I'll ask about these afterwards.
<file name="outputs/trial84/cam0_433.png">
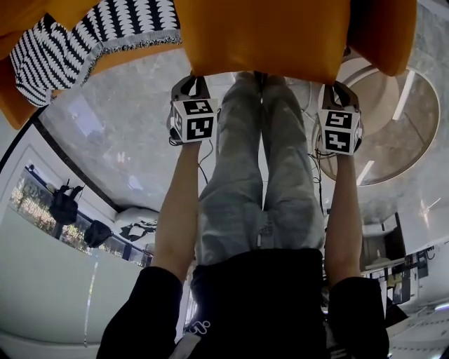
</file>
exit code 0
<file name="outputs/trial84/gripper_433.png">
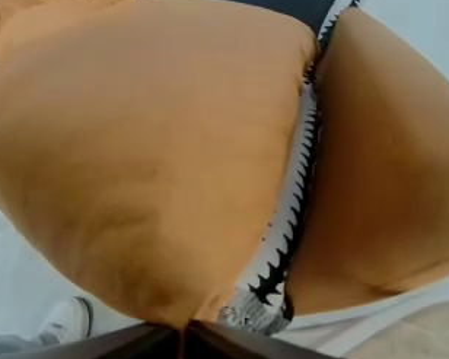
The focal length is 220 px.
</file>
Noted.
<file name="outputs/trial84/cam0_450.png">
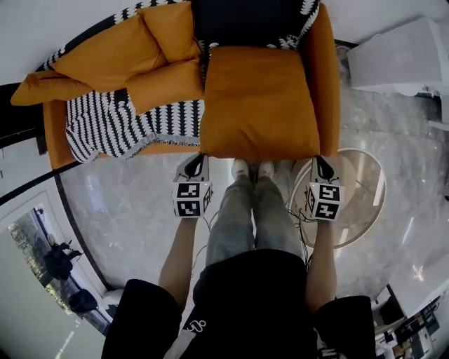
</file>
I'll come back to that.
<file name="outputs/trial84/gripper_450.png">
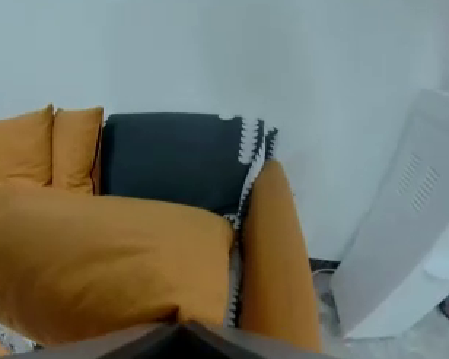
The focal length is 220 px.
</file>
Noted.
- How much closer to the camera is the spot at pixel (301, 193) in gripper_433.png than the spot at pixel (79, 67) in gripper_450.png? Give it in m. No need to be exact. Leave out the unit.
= 0.33
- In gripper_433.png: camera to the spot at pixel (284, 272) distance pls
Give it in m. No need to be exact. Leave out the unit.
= 0.23
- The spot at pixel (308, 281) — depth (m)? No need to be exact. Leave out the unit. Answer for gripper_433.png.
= 0.21
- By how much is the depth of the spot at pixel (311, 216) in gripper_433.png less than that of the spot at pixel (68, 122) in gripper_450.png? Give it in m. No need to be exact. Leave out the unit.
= 0.30
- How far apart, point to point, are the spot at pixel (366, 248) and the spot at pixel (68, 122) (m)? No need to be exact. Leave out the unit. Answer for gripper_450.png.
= 1.00
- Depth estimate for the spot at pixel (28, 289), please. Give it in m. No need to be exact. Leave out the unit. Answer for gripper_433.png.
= 0.40
